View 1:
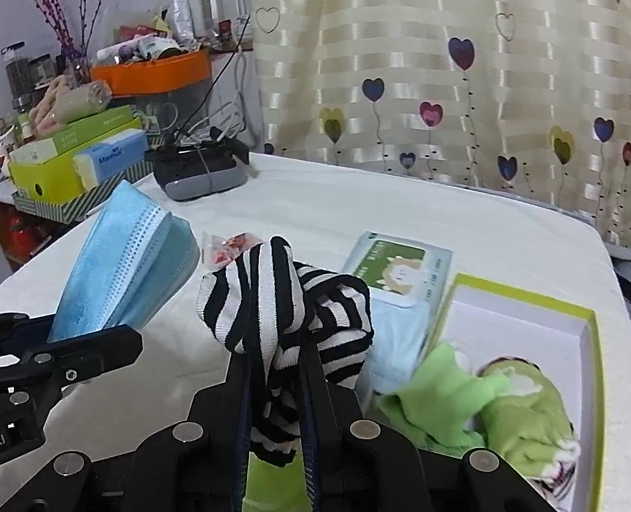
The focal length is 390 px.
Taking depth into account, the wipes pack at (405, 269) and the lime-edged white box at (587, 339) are 19.7 cm apart.
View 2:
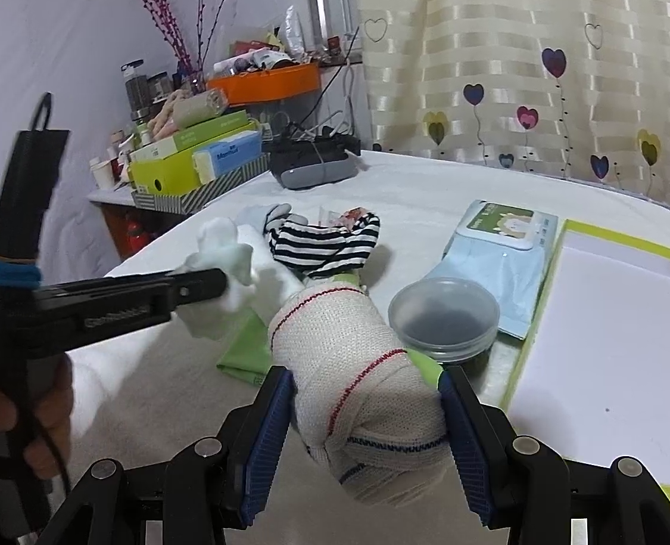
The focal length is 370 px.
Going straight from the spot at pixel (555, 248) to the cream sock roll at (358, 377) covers 31.1 cm.
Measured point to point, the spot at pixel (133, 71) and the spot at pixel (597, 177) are 136.7 cm apart.
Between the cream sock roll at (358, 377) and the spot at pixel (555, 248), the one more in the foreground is the cream sock roll at (358, 377).
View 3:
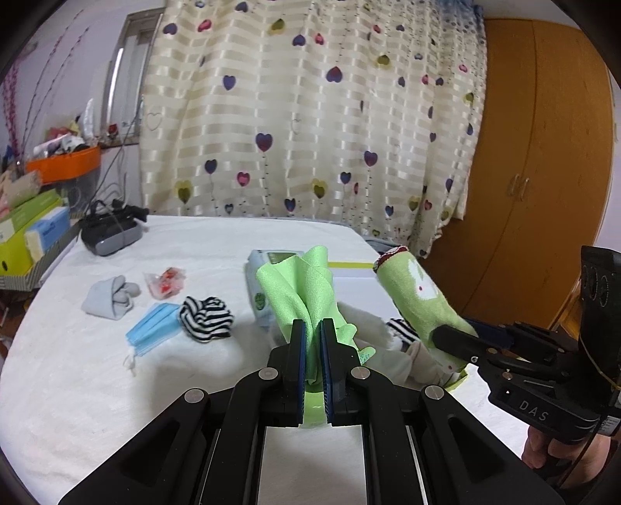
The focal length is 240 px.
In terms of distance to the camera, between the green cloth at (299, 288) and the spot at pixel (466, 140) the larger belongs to the spot at pixel (466, 140).
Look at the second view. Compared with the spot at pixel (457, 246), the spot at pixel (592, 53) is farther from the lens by 19.5 cm.
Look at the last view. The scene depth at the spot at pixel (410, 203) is 100.7 cm.
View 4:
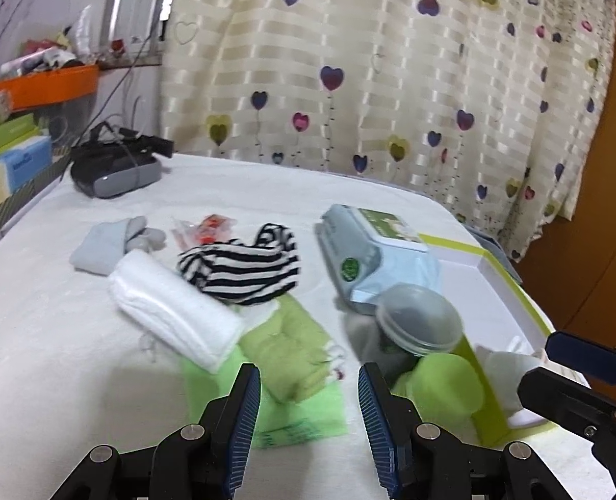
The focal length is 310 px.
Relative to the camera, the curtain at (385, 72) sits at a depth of 66.8 cm.
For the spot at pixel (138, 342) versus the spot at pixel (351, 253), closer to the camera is the spot at pixel (138, 342).
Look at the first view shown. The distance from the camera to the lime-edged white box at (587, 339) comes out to 29.3 cm.
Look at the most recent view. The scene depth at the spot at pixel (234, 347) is 22.2 cm.
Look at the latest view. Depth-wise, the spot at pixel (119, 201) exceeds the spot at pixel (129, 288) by 19.7 cm.
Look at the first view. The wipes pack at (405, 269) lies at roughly 30.9 cm from the camera.
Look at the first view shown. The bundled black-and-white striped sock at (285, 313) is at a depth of 11.1 cm.
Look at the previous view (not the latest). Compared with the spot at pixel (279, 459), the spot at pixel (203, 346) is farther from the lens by 9.7 cm.
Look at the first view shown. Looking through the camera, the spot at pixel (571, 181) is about 65.7 cm away.
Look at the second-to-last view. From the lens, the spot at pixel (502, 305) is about 76.3 cm away.
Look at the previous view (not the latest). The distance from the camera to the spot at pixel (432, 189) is 95.0 cm.
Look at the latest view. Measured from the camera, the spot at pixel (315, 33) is 62.9 cm away.
